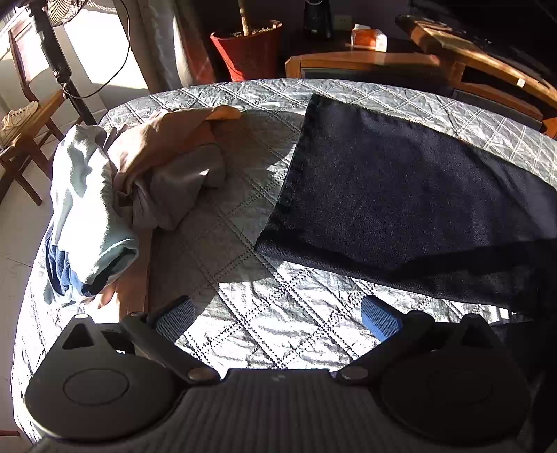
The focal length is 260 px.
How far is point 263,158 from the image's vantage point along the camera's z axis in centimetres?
30.6

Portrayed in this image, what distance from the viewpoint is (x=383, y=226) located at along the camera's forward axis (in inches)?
9.51

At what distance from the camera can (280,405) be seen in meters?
0.048

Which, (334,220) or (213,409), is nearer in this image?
(213,409)

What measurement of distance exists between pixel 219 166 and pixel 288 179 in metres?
0.079

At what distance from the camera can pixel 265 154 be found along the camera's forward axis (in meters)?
0.309

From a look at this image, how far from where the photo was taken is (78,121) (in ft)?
2.757

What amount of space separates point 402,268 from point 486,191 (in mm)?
174

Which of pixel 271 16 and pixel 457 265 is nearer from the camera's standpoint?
pixel 457 265

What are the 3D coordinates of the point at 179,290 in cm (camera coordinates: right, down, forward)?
(-9.5, 5.2, 23.5)

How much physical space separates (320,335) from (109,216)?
0.699 feet

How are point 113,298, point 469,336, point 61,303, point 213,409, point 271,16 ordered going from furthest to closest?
point 271,16, point 61,303, point 113,298, point 469,336, point 213,409

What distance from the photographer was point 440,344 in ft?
0.256

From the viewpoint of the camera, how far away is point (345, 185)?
0.266 m

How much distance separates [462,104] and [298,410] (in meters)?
0.548

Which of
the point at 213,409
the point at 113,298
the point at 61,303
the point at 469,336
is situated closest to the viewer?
the point at 213,409

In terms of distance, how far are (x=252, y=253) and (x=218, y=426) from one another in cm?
20.9

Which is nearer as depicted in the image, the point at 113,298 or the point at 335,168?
the point at 113,298

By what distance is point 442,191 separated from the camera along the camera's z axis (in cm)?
25.4

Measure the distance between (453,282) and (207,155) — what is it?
297 mm

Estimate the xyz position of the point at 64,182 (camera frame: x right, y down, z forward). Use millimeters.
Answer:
(-264, -68, 235)

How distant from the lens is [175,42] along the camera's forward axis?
0.679 meters

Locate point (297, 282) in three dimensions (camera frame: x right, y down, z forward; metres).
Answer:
(0.018, 0.041, 0.232)
